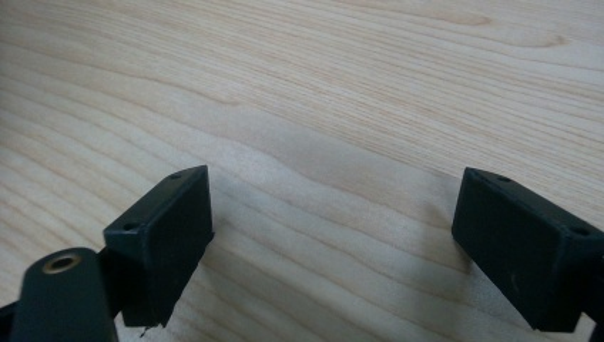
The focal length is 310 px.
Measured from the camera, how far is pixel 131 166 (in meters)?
0.114

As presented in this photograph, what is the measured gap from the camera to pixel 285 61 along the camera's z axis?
0.138m

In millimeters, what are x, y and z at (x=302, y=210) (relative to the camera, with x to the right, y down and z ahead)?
(0, 13, 106)

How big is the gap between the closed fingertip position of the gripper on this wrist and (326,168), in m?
0.007

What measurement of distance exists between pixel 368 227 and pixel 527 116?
0.082 m

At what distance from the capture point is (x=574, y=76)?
132 millimetres

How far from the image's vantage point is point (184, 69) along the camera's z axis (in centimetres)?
13.6

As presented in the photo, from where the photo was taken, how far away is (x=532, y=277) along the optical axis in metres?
0.065

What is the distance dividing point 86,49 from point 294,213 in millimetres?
126

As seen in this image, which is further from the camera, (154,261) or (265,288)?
(265,288)

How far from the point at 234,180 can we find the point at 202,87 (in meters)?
0.047

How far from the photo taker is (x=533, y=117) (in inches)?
4.83

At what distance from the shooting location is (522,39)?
0.143 metres

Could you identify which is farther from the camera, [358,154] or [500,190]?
[358,154]

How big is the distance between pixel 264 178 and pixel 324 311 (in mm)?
48

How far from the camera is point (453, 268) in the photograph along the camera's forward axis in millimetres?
97

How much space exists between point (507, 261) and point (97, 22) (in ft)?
0.631

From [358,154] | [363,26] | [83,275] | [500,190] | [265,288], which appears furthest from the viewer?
[363,26]

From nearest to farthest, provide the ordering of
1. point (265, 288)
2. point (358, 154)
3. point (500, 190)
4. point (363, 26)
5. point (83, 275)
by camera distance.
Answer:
point (83, 275) → point (500, 190) → point (265, 288) → point (358, 154) → point (363, 26)

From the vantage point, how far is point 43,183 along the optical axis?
0.365 ft

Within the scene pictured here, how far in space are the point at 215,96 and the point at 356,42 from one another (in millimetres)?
69

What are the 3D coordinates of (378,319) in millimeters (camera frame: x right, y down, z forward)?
(22, 44, 90)

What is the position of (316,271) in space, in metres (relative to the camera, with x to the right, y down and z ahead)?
(0.005, 0.031, 0.097)

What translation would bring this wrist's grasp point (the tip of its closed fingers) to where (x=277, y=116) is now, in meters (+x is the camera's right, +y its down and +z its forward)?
(-0.019, -0.028, 0.012)

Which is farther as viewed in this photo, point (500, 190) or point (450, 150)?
point (450, 150)

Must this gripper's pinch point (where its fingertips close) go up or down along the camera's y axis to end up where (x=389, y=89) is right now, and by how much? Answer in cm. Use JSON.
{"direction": "up", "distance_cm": 4.1}

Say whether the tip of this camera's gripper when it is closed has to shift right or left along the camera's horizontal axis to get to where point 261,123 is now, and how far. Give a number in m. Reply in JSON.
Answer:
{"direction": "left", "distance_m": 0.025}
